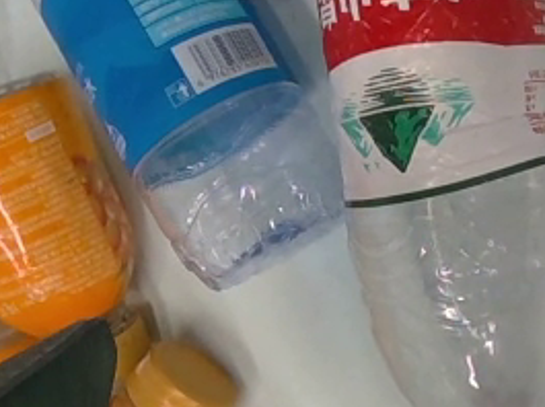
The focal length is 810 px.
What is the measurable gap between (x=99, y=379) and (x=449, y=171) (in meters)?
0.100

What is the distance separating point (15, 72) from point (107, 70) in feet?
0.413

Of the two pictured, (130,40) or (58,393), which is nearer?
(58,393)

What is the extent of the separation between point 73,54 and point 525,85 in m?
0.140

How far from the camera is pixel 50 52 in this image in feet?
1.141

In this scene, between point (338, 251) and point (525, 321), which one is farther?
point (338, 251)

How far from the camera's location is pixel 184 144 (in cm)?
24.1

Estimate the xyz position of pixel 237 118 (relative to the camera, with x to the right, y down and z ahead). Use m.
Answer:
(-0.010, -0.025, 0.240)

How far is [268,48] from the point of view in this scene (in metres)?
0.253

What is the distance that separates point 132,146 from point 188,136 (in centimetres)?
2.1

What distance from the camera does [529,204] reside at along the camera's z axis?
20.0 cm

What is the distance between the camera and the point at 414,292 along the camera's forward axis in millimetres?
212

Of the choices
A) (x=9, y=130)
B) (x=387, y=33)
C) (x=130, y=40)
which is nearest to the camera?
(x=387, y=33)

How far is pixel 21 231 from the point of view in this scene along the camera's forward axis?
28.9 centimetres

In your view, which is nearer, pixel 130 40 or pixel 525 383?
pixel 525 383

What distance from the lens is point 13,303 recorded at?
0.299 meters

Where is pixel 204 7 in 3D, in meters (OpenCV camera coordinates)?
(-0.020, -0.059, 0.247)

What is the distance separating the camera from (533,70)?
0.656 ft

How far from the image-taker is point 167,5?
0.245 m

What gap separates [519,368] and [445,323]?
0.083 feet

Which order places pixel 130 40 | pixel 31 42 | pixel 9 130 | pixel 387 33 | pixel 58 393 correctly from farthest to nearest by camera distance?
1. pixel 31 42
2. pixel 9 130
3. pixel 130 40
4. pixel 387 33
5. pixel 58 393

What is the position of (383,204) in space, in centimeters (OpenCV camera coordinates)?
(2.9, 0.0, 20.8)

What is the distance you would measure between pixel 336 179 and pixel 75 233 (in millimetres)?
104
